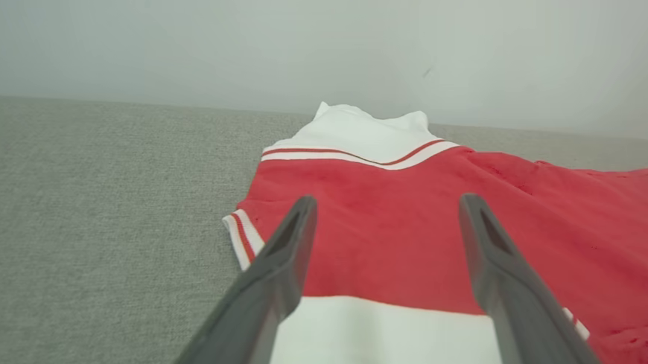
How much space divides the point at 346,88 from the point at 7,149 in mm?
340

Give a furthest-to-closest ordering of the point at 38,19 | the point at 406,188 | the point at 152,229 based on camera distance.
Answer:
the point at 38,19, the point at 406,188, the point at 152,229

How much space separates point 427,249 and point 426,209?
0.04 metres

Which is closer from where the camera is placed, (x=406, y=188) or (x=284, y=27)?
(x=406, y=188)

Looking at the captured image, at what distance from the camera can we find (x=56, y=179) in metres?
0.22

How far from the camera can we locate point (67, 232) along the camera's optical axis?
19.1 centimetres

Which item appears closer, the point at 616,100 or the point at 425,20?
the point at 425,20

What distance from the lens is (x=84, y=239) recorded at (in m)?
0.19

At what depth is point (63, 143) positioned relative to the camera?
249mm

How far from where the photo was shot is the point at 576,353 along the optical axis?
0.176 ft

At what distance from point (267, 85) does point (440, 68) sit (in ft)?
0.75

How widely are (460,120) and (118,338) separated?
19.67 inches

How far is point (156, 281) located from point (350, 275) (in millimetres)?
90

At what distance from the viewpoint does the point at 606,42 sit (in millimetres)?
482

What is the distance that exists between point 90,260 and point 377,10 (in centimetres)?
38.1

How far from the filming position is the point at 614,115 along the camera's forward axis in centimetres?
56.5

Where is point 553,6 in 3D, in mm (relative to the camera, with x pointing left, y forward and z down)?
(-307, 443, -239)

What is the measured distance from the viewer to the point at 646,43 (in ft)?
1.60

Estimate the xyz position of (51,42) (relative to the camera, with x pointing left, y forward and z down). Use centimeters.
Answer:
(27.3, 40.3, -14.2)

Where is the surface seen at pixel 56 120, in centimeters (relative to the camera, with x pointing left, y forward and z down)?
(18.0, 27.0, -4.1)

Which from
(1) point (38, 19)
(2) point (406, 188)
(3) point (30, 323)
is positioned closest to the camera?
(3) point (30, 323)

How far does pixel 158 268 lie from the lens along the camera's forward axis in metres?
0.18
